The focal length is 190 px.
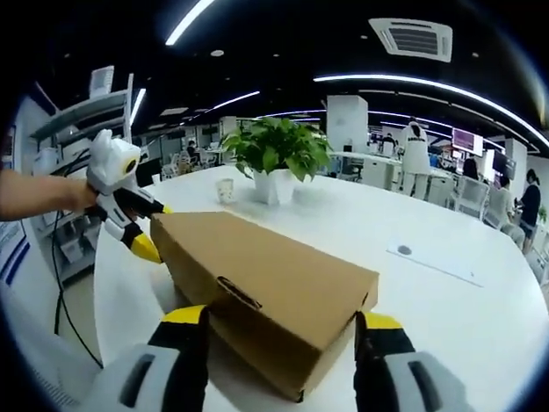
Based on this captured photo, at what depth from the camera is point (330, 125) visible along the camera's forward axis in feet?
16.339

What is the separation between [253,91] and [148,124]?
386.0 centimetres

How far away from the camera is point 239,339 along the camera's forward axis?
0.090 metres

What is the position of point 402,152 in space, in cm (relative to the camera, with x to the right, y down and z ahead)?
(182.9, -82.7, 213.4)

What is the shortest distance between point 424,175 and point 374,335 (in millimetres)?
2802

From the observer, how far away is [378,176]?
2.658 meters

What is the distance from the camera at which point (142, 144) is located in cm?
522.2

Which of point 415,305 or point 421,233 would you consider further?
point 421,233

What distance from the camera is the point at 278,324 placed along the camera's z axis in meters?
0.074

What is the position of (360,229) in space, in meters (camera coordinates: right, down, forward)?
(0.235, 0.061, 0.464)

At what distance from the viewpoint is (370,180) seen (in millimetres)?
2779

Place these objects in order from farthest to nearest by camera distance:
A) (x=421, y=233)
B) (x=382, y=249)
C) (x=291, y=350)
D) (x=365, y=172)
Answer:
(x=365, y=172)
(x=421, y=233)
(x=382, y=249)
(x=291, y=350)

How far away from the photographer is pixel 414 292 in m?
0.231

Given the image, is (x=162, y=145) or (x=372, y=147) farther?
(x=162, y=145)

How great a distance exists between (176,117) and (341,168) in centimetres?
559.0

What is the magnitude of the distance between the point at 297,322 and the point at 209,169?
1647 millimetres

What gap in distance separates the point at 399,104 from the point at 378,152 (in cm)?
212.4

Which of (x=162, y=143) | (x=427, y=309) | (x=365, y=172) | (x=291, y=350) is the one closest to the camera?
(x=291, y=350)

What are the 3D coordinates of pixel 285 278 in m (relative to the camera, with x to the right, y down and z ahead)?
(0.007, 0.049, 0.118)

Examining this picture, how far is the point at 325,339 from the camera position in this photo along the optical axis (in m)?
0.067

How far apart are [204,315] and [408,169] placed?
280.0 cm

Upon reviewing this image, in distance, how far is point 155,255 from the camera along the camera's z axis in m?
0.190

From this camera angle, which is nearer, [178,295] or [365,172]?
[178,295]
